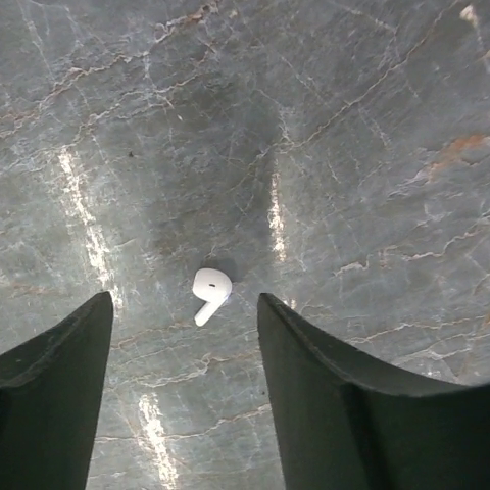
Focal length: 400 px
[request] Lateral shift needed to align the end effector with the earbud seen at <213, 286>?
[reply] Right 0.5 inches
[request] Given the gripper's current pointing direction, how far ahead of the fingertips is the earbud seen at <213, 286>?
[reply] 0.9 inches
